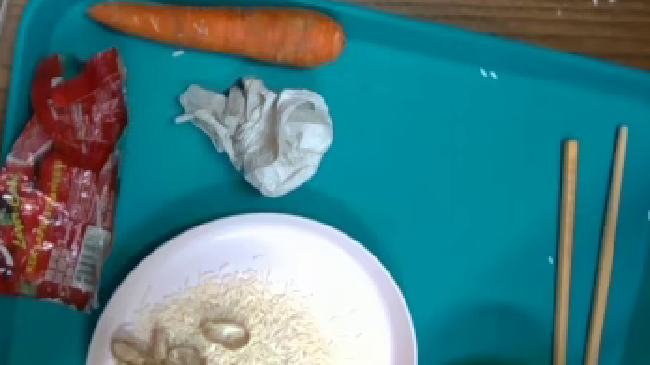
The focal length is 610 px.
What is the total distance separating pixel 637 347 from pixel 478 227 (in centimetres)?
14.2

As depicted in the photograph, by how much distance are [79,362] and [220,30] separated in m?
0.194

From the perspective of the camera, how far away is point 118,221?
12.51 inches

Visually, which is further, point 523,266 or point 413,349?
point 523,266

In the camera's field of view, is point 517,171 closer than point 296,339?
No

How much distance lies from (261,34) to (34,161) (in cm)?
12.9

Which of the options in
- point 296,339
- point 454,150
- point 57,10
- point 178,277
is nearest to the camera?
point 57,10

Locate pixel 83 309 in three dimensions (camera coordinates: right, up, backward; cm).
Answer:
(-12.3, -6.5, -29.6)

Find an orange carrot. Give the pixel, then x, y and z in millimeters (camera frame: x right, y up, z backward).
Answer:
(214, 30), at (-56, 76, -302)

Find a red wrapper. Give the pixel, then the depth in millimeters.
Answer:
(53, 204), 287 millimeters

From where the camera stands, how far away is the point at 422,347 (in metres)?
0.380

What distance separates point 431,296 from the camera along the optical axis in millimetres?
378

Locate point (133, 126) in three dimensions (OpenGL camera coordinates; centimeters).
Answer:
(-10.2, 3.0, -31.5)

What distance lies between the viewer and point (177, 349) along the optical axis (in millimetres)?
321

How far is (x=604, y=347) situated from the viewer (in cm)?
42.0

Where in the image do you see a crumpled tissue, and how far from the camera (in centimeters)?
(257, 133), 30.4 centimeters

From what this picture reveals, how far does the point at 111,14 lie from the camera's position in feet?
0.965

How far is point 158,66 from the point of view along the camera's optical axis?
31.6 cm

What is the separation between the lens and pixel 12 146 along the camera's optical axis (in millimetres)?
280

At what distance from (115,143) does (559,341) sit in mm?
302
